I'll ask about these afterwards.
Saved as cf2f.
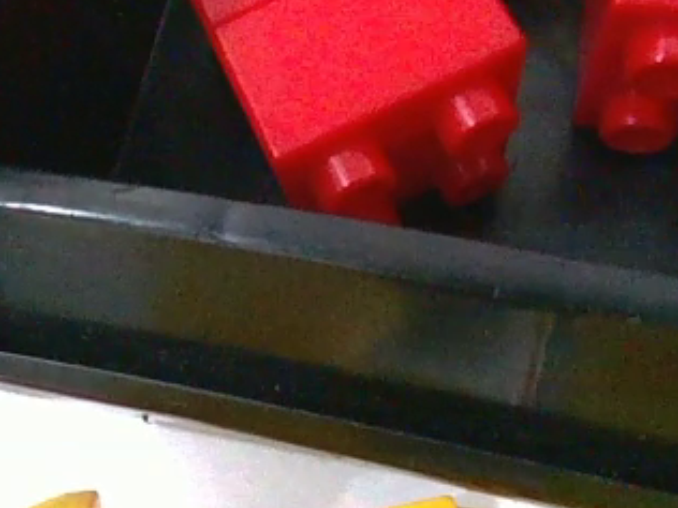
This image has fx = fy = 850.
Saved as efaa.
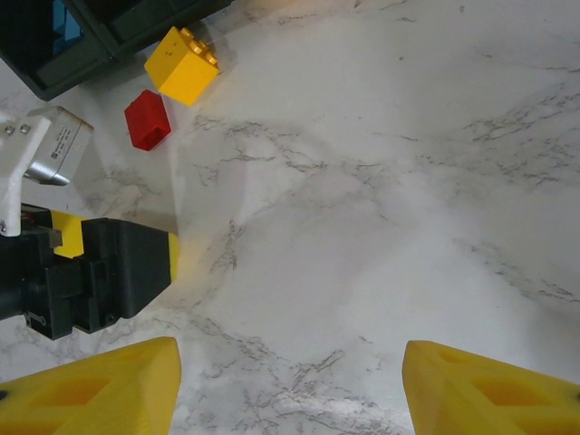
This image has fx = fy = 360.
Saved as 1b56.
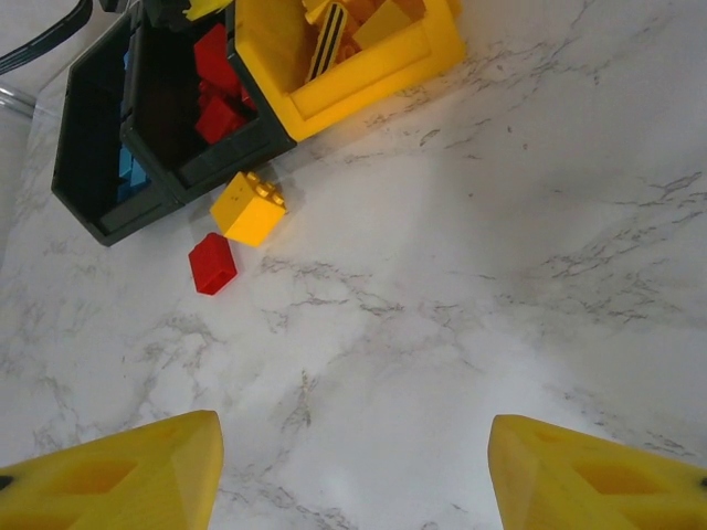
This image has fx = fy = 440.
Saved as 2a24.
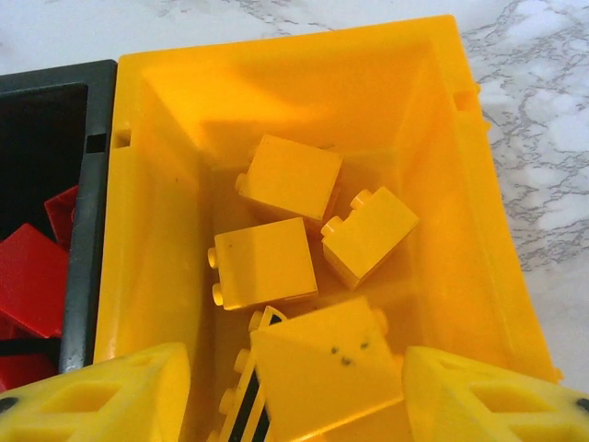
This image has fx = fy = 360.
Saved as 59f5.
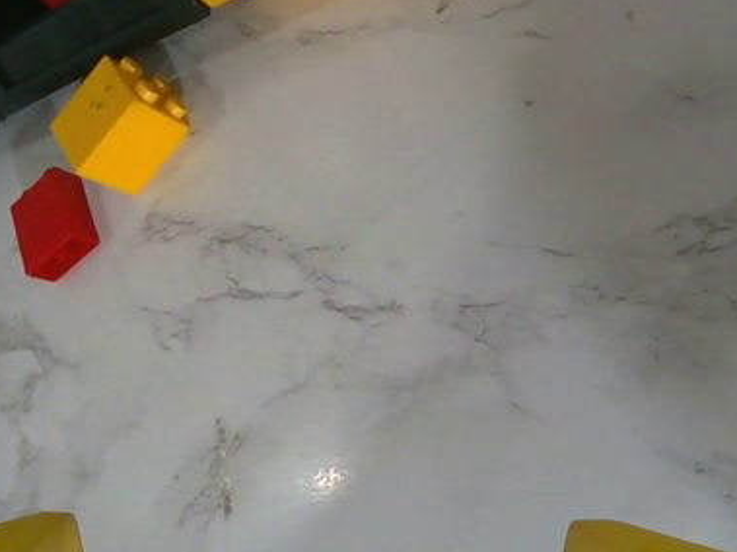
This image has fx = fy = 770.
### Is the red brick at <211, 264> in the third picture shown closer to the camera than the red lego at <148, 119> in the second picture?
No.

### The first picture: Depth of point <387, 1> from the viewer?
Approx. 9.7 centimeters.

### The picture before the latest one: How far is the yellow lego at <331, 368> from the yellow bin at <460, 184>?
Approx. 7.2 centimeters.

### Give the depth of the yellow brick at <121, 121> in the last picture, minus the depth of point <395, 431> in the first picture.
19.8 centimeters.

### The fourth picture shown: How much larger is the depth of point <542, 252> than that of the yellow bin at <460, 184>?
Approx. 5.9 centimeters.

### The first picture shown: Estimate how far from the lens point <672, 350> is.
Approx. 7.2 centimeters.

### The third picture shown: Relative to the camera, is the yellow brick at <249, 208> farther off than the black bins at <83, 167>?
No.

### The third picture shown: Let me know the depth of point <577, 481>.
Approx. 6.3 centimeters.

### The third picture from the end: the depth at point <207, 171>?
Approx. 32.8 centimeters.

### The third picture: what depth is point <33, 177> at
Approx. 65.5 centimeters.

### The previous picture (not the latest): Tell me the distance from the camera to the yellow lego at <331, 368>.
Approx. 12.0 centimeters.

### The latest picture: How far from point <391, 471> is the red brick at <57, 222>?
Approx. 17.8 centimeters.

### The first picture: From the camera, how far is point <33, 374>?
Approx. 9.0 centimeters.

